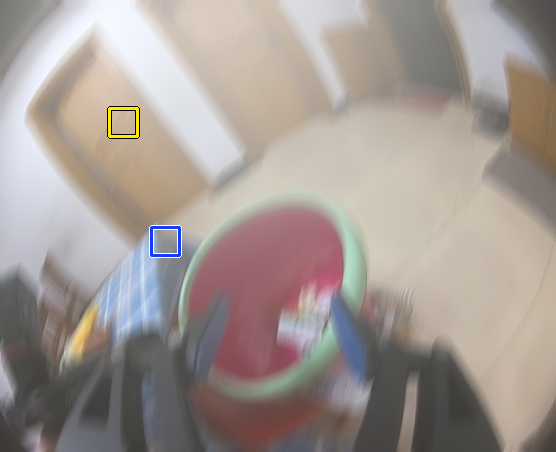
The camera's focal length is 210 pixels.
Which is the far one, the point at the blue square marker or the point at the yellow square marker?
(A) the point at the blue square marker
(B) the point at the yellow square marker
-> B
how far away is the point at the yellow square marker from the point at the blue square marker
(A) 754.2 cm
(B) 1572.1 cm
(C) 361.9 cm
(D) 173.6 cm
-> D
